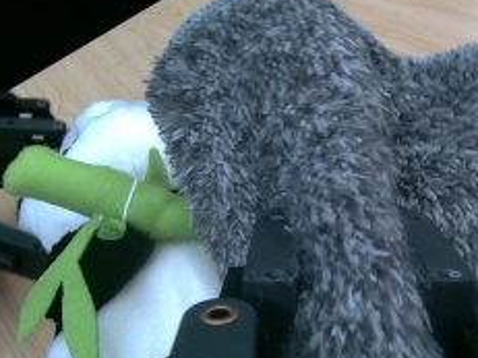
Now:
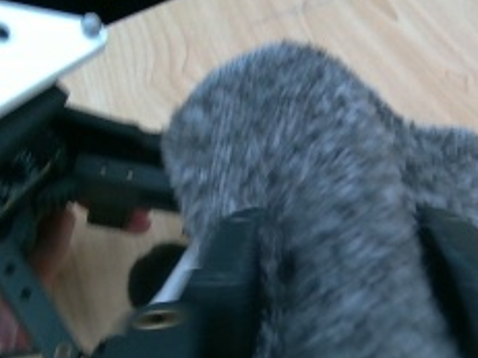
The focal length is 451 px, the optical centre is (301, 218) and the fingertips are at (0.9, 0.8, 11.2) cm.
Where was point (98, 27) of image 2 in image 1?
out of view
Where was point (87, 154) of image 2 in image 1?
out of view
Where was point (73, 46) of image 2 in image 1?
out of view
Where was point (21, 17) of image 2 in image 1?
out of view
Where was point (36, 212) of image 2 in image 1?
out of view
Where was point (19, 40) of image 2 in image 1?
out of view
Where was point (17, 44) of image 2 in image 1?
out of view
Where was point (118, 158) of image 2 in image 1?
[1, 116]
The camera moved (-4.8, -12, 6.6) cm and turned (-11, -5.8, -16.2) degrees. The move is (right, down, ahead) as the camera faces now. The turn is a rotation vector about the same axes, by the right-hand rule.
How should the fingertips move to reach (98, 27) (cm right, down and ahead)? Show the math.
Match in image 1: out of view, so can't triangulate
Estimated depth ≈ 13.5 cm
Right of the camera = (x − centre x) × depth ÷ focal length = (98 − 301) × 13.5 ÷ 451 = -6.1 cm
Down from the camera = (y − centre y) × depth ÷ focal length = (27 − 218) × 13.5 ÷ 451 = -5.7 cm
Offset = (right, down, depth) − fingertips = (-6.1, -5.7, 13.5) − (0.9, 0.8, 11.2) = (-7.0, -6.5, 2.3) cm
Would closing now pinch that exact spot? no
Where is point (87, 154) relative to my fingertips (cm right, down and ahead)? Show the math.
Match in image 1: out of view, so can't triangulate
Estimated depth ≈ 18.1 cm
Right of the camera = (x − centre x) × depth ÷ focal length = (87 − 301) × 18.1 ÷ 451 = -8.6 cm
Down from the camera = (y − centre y) × depth ÷ focal length = (154 − 218) × 18.1 ÷ 451 = -2.6 cm
Offset = (right, down, depth) − fingertips = (-8.6, -2.6, 18.1) − (0.9, 0.8, 11.2) = (-9.5, -3.4, 6.9) cm
Would closing now pinch that exact spot? no
